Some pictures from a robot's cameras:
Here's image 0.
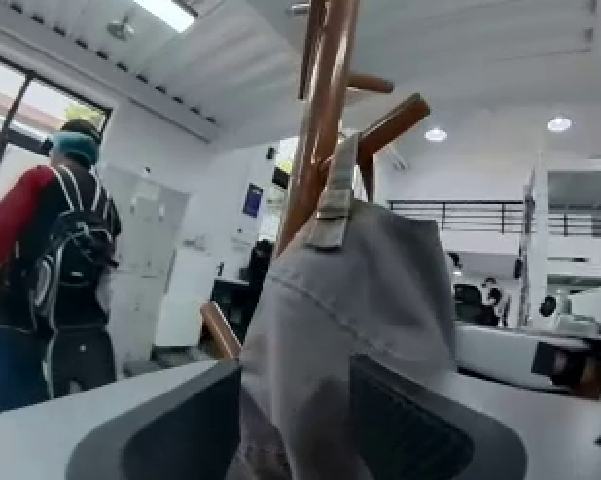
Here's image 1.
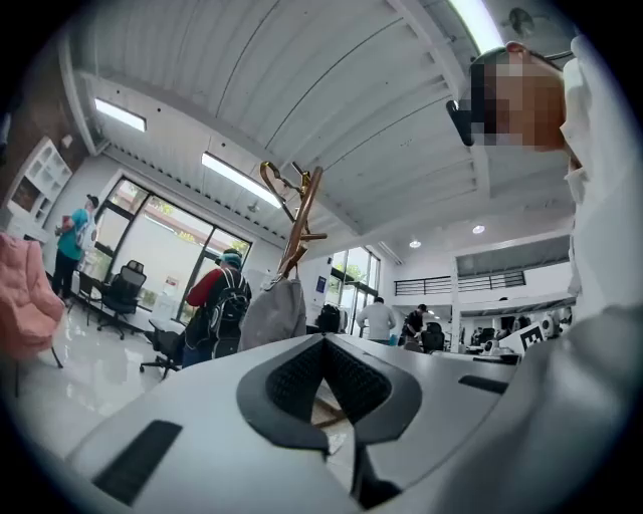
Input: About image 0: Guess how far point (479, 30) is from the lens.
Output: 4.8 ft
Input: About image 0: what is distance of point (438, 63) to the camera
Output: 6.1 ft
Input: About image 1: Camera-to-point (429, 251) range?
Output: 21.8 ft
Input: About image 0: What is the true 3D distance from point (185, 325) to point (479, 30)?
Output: 12.2 ft
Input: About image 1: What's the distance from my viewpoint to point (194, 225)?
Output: 8.8 ft
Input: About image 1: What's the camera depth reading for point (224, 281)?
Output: 3.6 ft
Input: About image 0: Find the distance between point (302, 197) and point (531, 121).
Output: 25.8 ft
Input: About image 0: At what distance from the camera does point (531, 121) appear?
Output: 17.7 ft
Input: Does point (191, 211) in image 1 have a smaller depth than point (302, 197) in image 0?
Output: No
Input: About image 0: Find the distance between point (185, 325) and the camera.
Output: 10.1 ft
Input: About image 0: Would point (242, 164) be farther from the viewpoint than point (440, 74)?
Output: Yes
